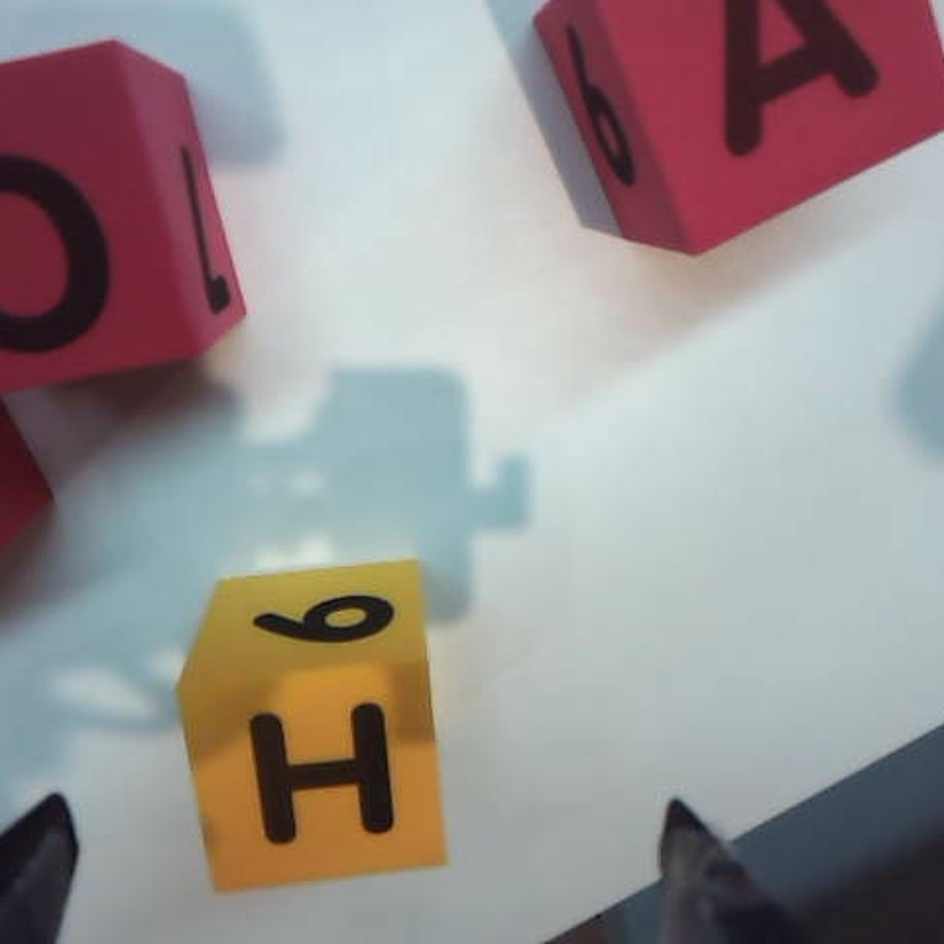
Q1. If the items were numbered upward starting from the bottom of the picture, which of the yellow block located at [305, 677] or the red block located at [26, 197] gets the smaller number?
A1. The yellow block.

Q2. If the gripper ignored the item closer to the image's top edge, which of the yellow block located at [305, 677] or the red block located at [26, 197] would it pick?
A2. The yellow block.

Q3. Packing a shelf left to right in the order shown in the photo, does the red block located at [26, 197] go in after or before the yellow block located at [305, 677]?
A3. Before.

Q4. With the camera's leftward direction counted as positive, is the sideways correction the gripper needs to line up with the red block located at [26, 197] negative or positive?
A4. Positive.

